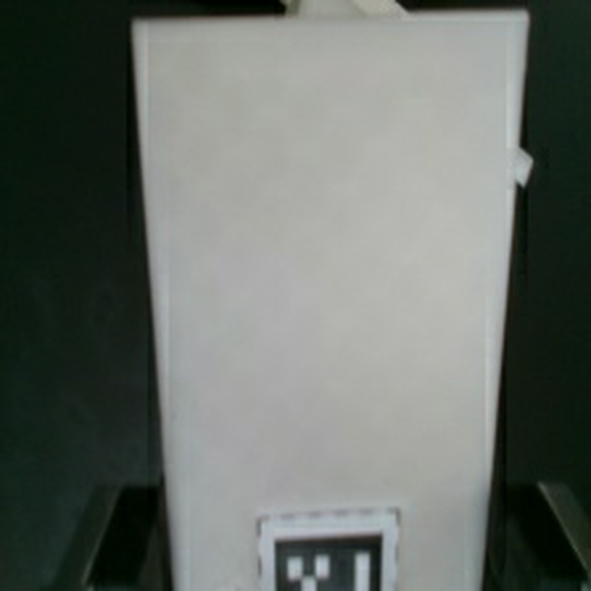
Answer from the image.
Could you estimate how far point (104, 286) is from the camera?

23.2 centimeters

Not the pixel distance, the real one: how far is point (62, 539) from point (122, 394)?

7.0 centimeters

What is the depth value of point (62, 539)?

26.0 centimeters

What's the camera depth reading for point (135, 407)?

24.7 centimeters

Point (43, 172) from point (507, 418), distance?

28.2 centimeters

